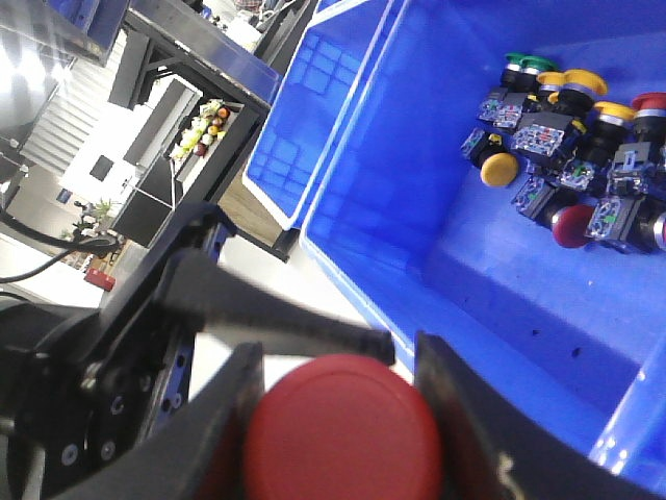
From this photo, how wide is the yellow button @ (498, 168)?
around 3.7 centimetres

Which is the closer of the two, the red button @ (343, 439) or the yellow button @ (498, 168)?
the red button

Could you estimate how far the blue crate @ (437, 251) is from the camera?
around 60.3 centimetres

